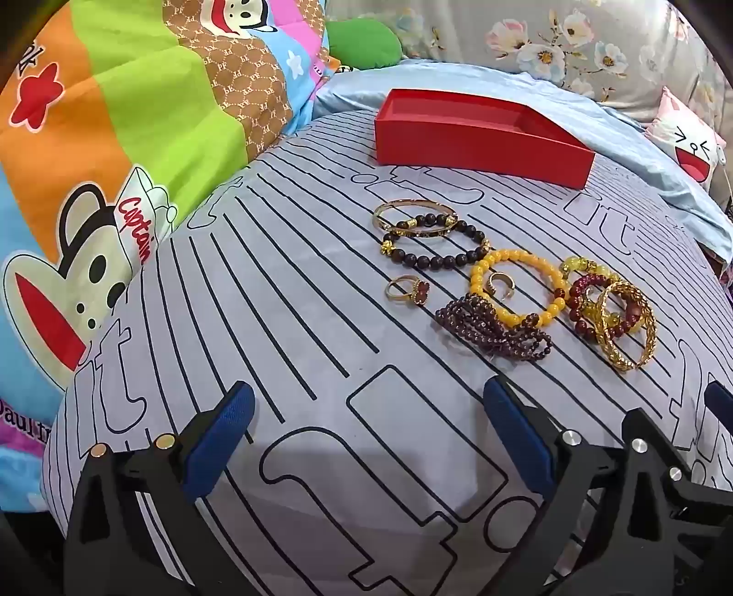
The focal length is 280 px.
In this picture, how far from the camera is the point at (479,401)? Roughly is fine.
Answer:
About 11 cm.
The point at (173,275) — depth? Roughly is fine.
Answer:
About 18 cm.
At what distance from the camera does the point at (341,348) appear? Roughly is fine.
Answer:
About 14 cm.
Depth to the point at (176,157), please. Roughly is fine.
Answer:
About 23 cm.
Is the point at (530,193) further back in the scene than the point at (601,334)? True or false?
Answer:
True.
